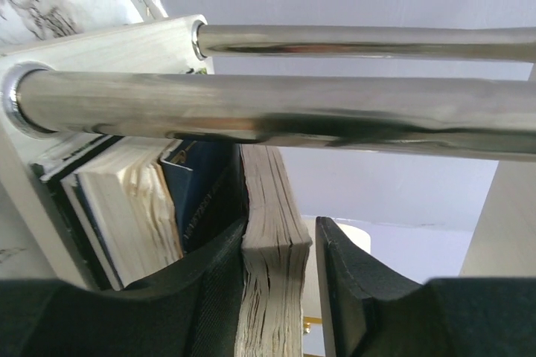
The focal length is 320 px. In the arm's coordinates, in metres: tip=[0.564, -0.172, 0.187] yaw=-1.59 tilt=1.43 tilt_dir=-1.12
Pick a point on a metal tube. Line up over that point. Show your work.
Metal tube: pixel (532, 44)
Spot straight below the gripper: (190, 215)
Error right in the picture: about 0.137 m
Error up in the picture: about 0.076 m
Picture right, in the arm's axes = (cos(yaw), sin(yaw)) = (cos(-1.59), sin(-1.59)) = (-0.019, -1.000)
Picture up, in the arm's axes = (-sin(yaw), cos(yaw)) = (1.000, -0.019)
Move = error right * picture right + error up * picture up = 0.137 * (-0.019, -1.000) + 0.076 * (1.000, -0.019) = (0.073, -0.138) m
Target = tip + move = (0.564, -0.172) + (0.073, -0.138) = (0.637, -0.310) m
Length of the move = sqrt(0.073^2 + (-0.138)^2) = 0.156 m
Already lined up (within 0.02 m)? 0.156 >= 0.02, so no
